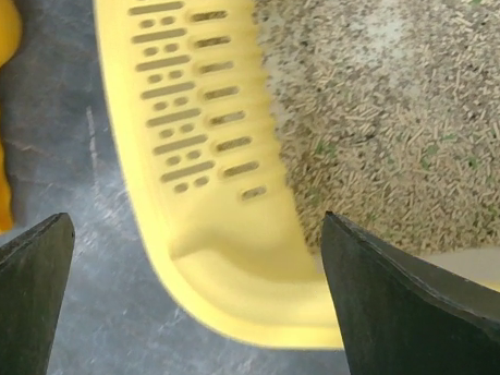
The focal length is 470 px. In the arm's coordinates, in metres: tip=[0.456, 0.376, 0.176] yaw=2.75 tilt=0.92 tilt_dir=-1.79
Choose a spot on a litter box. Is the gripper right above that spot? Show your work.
Litter box: at (236, 267)
Going straight down, the gripper lands at: (228, 210)
Error right in the image: about 0.005 m
Error up in the image: about -0.024 m
Image right, in the arm's axes = (cos(yaw), sin(yaw)) = (cos(2.75), sin(2.75)) = (-0.924, 0.382)
Image up, in the arm's axes = (-sin(yaw), cos(yaw)) = (-0.382, -0.924)
Move = error right * image right + error up * image up = 0.005 * (-0.924, 0.382) + (-0.024) * (-0.382, -0.924) = (0.005, 0.024) m
Target = tip + move = (0.456, 0.376) + (0.005, 0.024) = (0.461, 0.400) m
Length of the move = sqrt(0.005^2 + 0.024^2) = 0.025 m
Lined up (within 0.02 m)? 0.025 >= 0.02, so no
